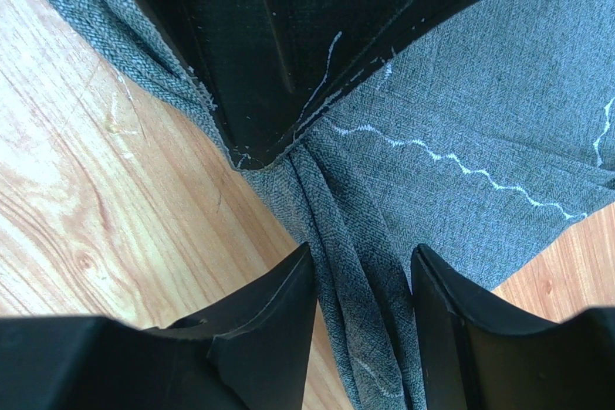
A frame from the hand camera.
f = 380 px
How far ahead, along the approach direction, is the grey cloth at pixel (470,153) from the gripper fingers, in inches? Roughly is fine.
2 in
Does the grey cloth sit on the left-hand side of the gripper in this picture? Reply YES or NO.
NO
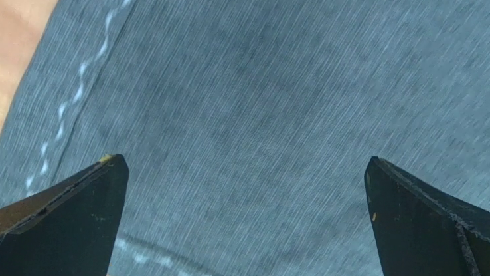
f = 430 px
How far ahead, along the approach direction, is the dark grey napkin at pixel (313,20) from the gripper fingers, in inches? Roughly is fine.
3 in
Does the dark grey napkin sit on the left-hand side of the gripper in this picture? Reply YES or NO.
NO
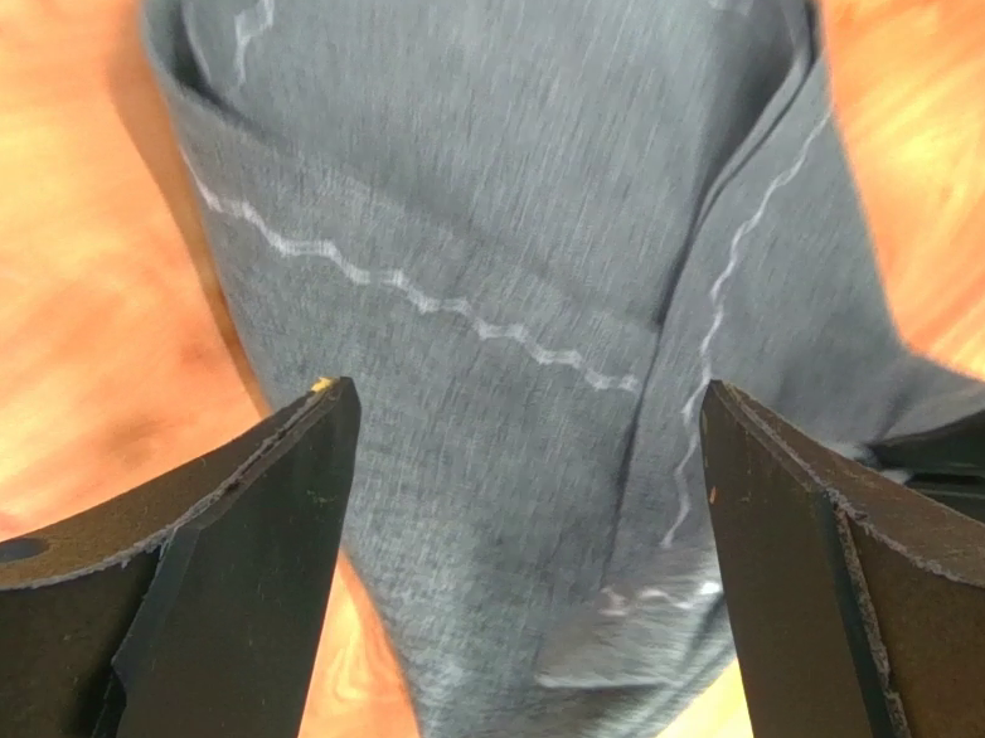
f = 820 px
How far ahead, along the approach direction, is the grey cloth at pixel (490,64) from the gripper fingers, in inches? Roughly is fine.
6 in
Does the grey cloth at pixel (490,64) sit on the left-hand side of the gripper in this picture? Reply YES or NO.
YES
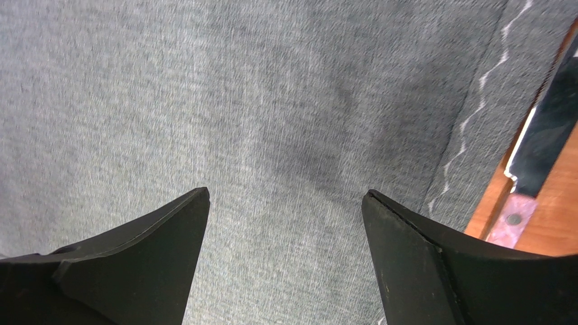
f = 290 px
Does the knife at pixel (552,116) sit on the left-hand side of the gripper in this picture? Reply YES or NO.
NO
